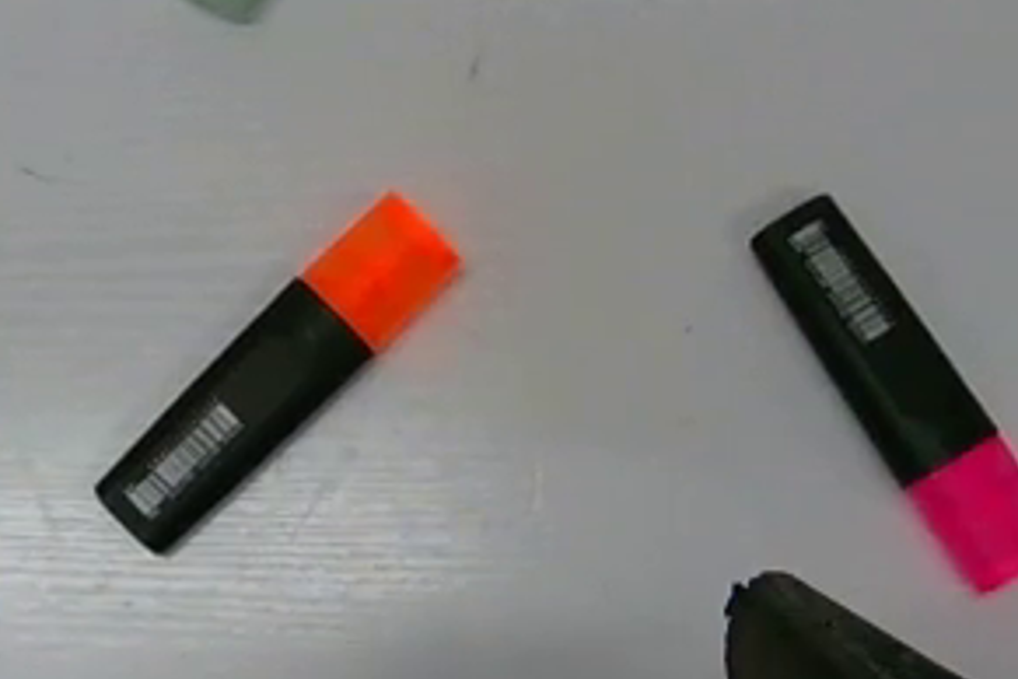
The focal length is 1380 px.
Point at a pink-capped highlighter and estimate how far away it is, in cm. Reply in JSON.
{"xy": [935, 439], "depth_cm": 32.8}
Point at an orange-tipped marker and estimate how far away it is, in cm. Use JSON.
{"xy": [390, 264], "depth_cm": 33.3}
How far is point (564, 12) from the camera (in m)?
0.357
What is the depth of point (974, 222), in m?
0.350
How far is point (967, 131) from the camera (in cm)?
35.3
